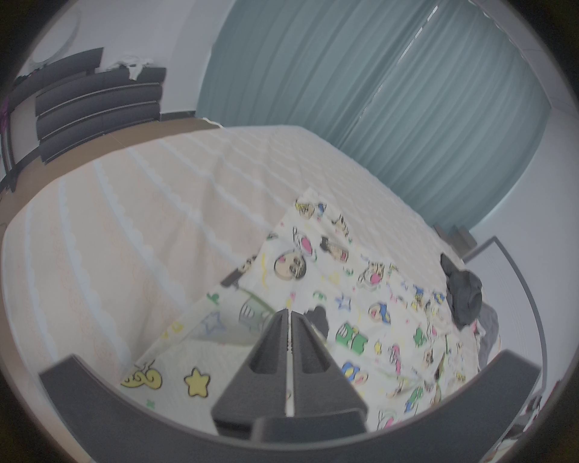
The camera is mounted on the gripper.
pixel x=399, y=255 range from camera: 0.39 meters
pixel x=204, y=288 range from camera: 0.14 meters
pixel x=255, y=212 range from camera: 0.25 meters
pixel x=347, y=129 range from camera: 1.11 meters
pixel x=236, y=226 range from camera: 0.21 meters
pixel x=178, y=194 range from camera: 0.20 meters
